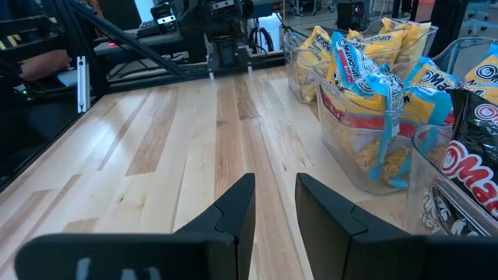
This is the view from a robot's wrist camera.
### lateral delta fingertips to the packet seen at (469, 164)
10.1 centimetres right

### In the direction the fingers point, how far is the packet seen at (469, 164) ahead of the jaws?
2.2 centimetres

